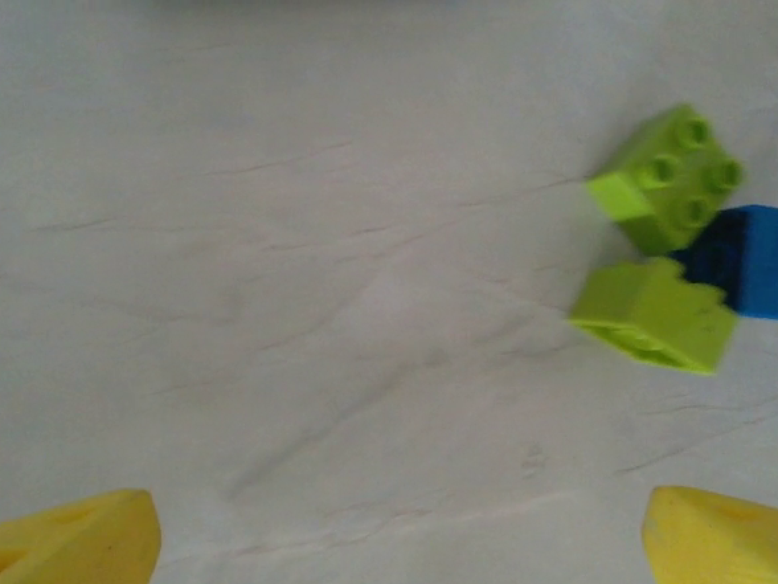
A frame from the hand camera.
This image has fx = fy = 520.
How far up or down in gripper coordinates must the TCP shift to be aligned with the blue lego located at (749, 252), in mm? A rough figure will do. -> up: 26 mm
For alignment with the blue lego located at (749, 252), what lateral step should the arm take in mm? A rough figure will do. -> right: 98 mm
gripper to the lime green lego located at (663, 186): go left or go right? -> right
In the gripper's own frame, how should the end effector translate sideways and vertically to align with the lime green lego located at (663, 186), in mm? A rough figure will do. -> right: 75 mm, up: 42 mm
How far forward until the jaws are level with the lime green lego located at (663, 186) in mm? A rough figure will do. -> 80 mm
